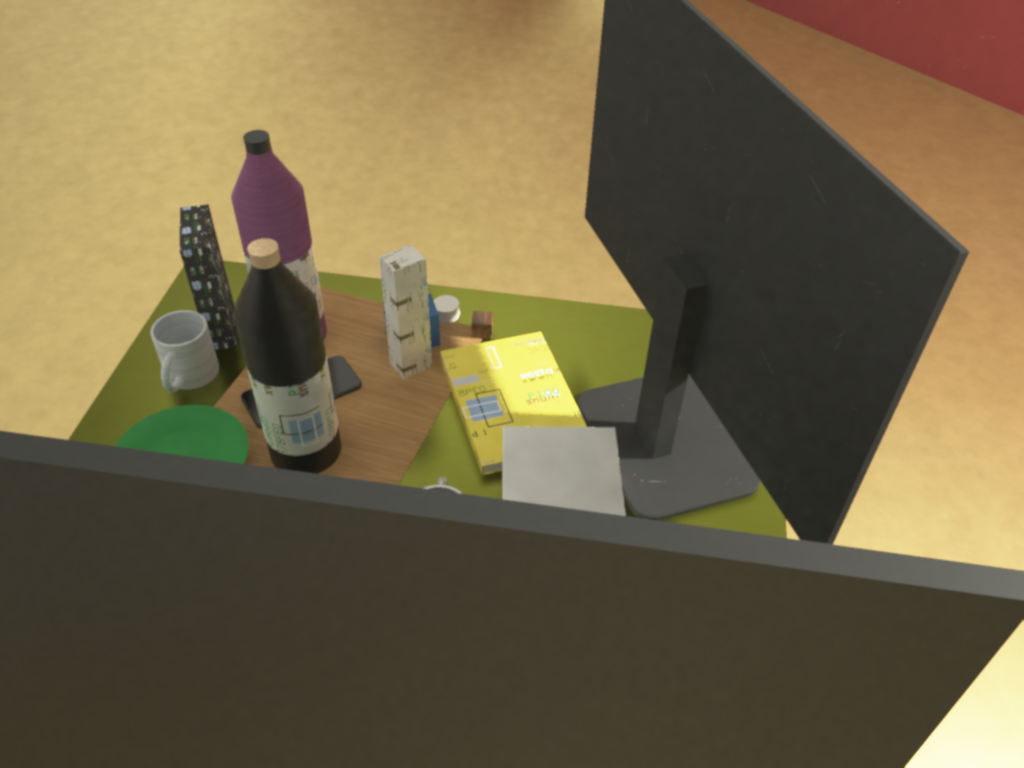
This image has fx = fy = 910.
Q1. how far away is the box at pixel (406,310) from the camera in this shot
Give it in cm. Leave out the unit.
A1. 115.2

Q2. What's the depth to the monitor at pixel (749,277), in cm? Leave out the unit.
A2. 86.3

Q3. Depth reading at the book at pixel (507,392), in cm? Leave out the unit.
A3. 119.0

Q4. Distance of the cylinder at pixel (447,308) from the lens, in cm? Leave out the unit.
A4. 130.2

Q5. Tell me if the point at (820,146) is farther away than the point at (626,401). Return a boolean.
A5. False

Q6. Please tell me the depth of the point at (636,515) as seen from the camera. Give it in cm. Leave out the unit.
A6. 107.4

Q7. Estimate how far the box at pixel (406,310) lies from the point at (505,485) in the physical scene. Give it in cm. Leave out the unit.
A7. 28.6

